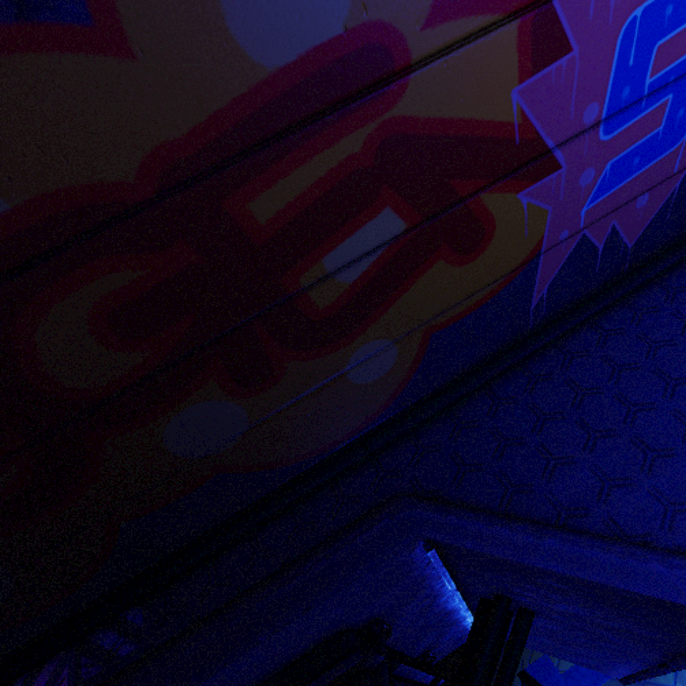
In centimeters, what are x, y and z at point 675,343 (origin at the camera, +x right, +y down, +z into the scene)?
(291, 0, 370)

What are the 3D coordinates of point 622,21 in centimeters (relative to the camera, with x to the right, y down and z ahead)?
(162, -186, 239)

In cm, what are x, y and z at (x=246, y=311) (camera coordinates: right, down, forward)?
(-57, -19, 259)

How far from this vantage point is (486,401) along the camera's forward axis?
3.92 metres

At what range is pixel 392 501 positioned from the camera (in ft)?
11.9

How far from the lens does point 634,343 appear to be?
150 inches

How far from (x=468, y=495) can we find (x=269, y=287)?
2.30m

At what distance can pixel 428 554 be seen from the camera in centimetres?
336

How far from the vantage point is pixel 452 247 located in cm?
296

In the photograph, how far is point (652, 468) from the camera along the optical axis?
3.18 metres

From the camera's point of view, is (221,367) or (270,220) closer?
(270,220)

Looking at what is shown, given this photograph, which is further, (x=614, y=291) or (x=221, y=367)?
(x=614, y=291)

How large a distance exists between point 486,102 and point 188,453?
116 inches

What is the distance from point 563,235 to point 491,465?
1951mm

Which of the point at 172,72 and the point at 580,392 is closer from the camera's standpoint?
the point at 172,72

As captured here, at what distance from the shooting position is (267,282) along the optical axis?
2527mm

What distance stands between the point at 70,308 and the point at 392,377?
2284mm

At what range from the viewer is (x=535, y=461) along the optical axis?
3.48 meters

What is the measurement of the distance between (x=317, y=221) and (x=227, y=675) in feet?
10.8

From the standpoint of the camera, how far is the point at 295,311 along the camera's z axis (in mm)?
2742

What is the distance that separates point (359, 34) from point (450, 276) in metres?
1.68

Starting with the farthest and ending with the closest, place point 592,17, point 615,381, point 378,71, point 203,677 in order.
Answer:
1. point 615,381
2. point 203,677
3. point 592,17
4. point 378,71

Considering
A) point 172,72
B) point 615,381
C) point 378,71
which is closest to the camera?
point 172,72
